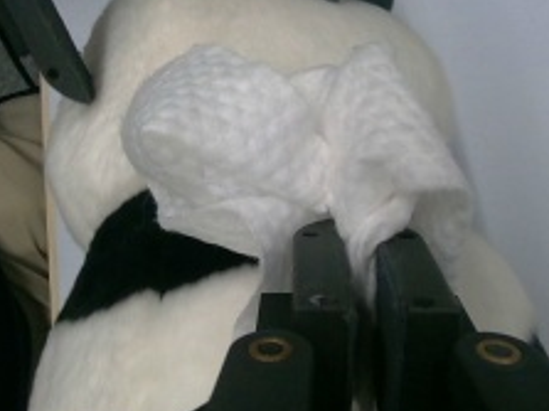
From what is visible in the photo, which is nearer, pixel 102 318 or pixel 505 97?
pixel 102 318

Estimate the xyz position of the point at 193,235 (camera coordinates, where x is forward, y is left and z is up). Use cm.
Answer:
(11.6, 1.7, -0.6)

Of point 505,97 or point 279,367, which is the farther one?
point 505,97

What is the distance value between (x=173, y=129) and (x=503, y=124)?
0.623 ft

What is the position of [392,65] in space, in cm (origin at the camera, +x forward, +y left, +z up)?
(12.0, -2.7, 3.1)

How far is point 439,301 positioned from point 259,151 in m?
0.05

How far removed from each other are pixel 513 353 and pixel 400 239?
0.106ft

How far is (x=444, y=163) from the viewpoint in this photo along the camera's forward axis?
0.323 ft

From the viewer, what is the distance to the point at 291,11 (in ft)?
0.51

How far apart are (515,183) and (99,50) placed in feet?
0.59

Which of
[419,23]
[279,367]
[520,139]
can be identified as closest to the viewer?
[279,367]

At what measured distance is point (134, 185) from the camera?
0.14 metres

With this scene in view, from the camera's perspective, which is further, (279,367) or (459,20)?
(459,20)

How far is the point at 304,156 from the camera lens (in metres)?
0.12

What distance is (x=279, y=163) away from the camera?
11.3 centimetres

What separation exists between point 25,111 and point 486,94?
0.33 metres

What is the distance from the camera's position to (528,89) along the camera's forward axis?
24.9 centimetres

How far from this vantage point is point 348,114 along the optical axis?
0.11 meters

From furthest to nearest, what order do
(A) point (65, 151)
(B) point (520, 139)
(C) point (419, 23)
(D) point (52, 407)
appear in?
(C) point (419, 23)
(B) point (520, 139)
(A) point (65, 151)
(D) point (52, 407)

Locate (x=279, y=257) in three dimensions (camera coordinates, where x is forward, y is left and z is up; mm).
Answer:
(108, -1, -11)

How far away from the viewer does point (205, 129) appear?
0.352 feet

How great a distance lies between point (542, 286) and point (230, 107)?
0.574 ft

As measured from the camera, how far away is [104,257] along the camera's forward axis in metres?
0.13
